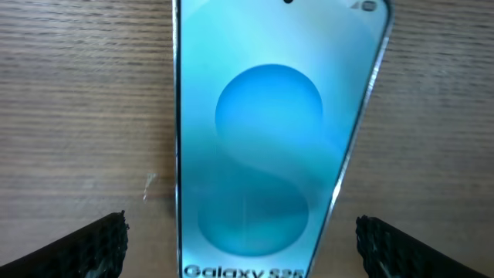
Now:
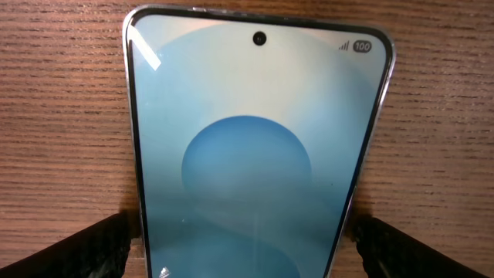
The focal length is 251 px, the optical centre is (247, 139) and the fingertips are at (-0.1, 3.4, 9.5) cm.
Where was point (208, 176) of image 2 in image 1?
[238, 117]
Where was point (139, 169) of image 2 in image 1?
[178, 113]
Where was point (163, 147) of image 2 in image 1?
[201, 92]
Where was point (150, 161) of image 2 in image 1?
[188, 105]
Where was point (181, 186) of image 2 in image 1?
[213, 128]
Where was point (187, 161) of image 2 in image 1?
[221, 105]
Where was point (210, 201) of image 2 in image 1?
[239, 140]
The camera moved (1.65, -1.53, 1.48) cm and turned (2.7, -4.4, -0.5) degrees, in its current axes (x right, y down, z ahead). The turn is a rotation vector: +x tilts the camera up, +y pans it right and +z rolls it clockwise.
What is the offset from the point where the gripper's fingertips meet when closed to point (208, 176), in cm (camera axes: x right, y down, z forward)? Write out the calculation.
In image 1: (238, 117)
Lens distortion: small
With the camera's turn undone = (238, 117) rotated by (-2.7, 4.4, 0.5) degrees = (257, 129)
Shift in x = 257 - 208 = 49 px
Pixels from centre = 257 - 247 = 10 px
Depth = (focal length × move right - pixels from centre × move ahead) / shift = (251 × 1.65 - 10 × 1.48) / 49 = (414.15 - 14.8) / 49 = 399.35 / 49 = 8.2 cm
Right of the camera = (x - centre x) × depth / focal length = (208 - 247) × 8.2 / 251 = -1.3 cm
Down from the camera = (y - centre y) × depth / focal length = (176 - 139) × 8.2 / 251 = 1.2 cm
From the fingertips = (right, down, depth) - fingertips = (-1.3, 1.2, 8.2) - (-0.1, 3.4, 9.5) = (-1.2, -2.2, -1.3) cm
Between the fingers? no
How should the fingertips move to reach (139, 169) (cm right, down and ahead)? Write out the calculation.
In image 1: (178, 113)
Lens distortion: small
With the camera's turn undone = (178, 113) rotated by (-2.7, 4.4, 0.5) degrees = (199, 125)
Shift in x = 199 - 139 = 60 px
Pixels from centre = 199 - 247 = -48 px
Depth = (focal length × move right - pixels from centre × move ahead) / shift = (251 × 1.65 - (-48) × 1.48) / 60 = (414.15 - (-71.04)) / 60 = 485.19 / 60 = 8.1 cm
Right of the camera = (x - centre x) × depth / focal length = (139 - 247) × 8.1 / 251 = -3.5 cm
Down from the camera = (y - centre y) × depth / focal length = (169 - 139) × 8.1 / 251 = 1.0 cm
From the fingertips = (right, down, depth) - fingertips = (-3.5, 1.0, 8.1) - (-0.1, 3.4, 9.5) = (-3.4, -2.4, -1.4) cm
Between the fingers? no
